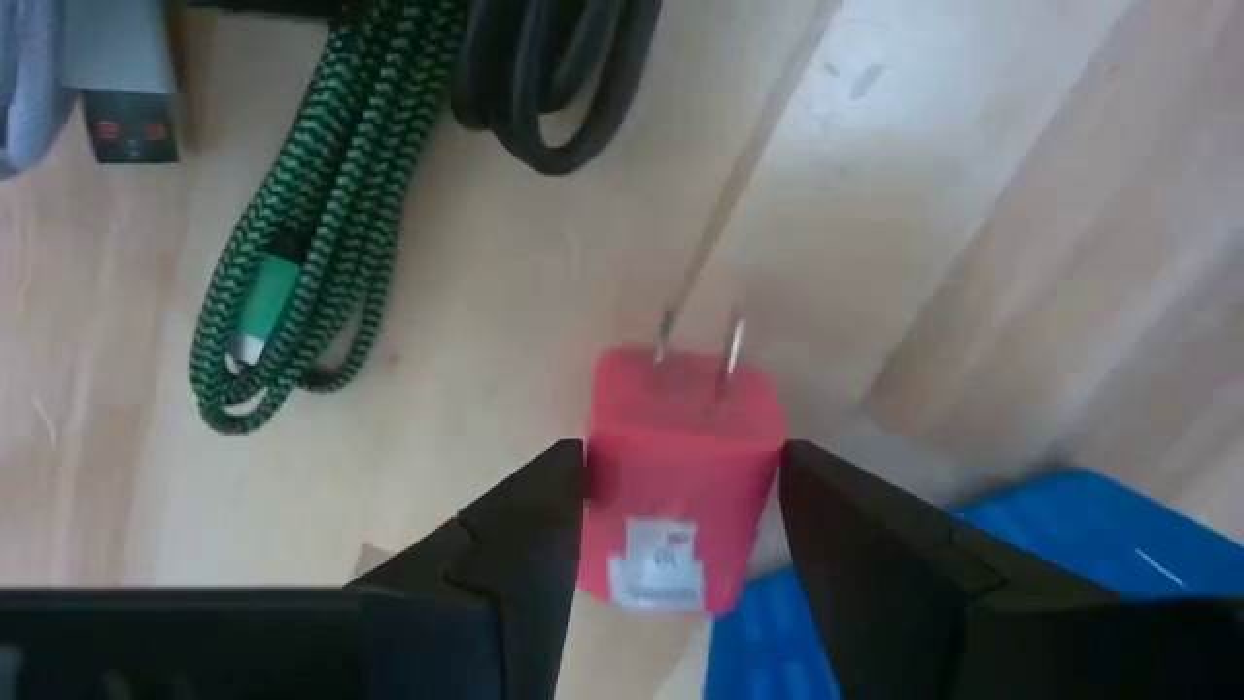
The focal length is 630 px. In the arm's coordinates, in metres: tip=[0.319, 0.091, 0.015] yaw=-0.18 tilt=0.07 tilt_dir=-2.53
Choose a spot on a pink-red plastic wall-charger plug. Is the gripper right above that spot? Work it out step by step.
Pink-red plastic wall-charger plug: at (679, 477)
Spot straight below the gripper: (685, 463)
Gap right in the image ≈ -0.002 m
Gap up in the image ≈ 0.003 m
Image right, in the arm's axes = (cos(yaw), sin(yaw)) = (cos(-0.18), sin(-0.18)) = (0.984, -0.179)
Image up, in the arm's axes = (-sin(yaw), cos(yaw)) = (0.179, 0.984)
Move = gap right × image right + gap up × image up = -0.002 × (0.984, -0.179) + 0.003 × (0.179, 0.984) = (-0.001, 0.003) m
Target = tip + move = (0.319, 0.091) + (-0.001, 0.003) = (0.318, 0.094) m
Length of the move = √((-0.001)² + 0.003²) = 0.003 m
Lined up (within 0.02 m)? 0.003 < 0.02, so yes
